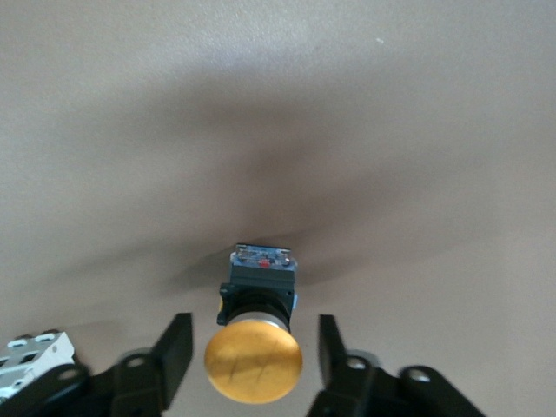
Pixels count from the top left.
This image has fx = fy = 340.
What is the depth value of the yellow button @ (254, 360)? Report lengths in cm. Answer in JSON. -> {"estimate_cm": 12.6}
Looking at this photo, what's the depth of the spot at pixel (23, 47)? Report lengths in cm. Answer in JSON. -> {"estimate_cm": 15.3}
For the spot at pixel (24, 188) and the spot at pixel (144, 403), which is farther from the camera? Answer in JSON. -> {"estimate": "spot at pixel (24, 188)"}
So which is further, the spot at pixel (330, 292) or the spot at pixel (480, 124)? Answer in JSON. -> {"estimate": "spot at pixel (330, 292)"}
